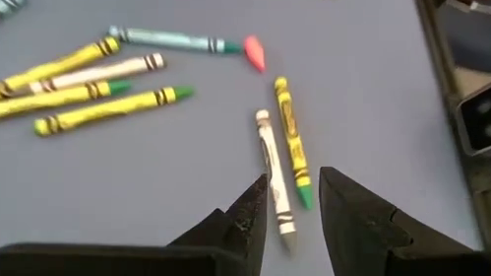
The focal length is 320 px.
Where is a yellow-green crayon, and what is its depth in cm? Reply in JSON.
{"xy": [291, 143], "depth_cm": 20.2}
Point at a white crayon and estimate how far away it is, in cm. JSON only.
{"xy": [276, 177], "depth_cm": 18.8}
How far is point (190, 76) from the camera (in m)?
0.217
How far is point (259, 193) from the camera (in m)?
0.081
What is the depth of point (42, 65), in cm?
19.1
